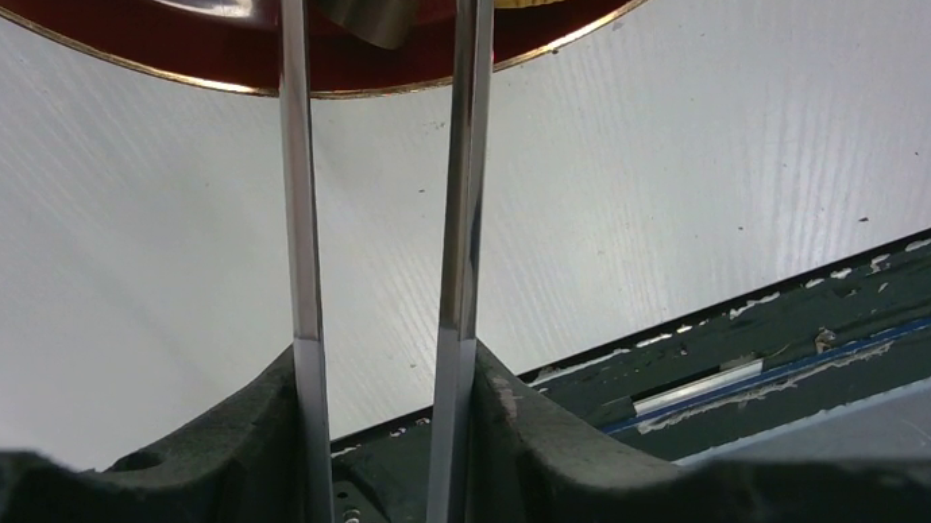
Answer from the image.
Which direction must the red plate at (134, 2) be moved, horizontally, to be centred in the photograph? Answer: right
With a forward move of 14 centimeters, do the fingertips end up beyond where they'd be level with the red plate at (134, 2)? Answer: yep
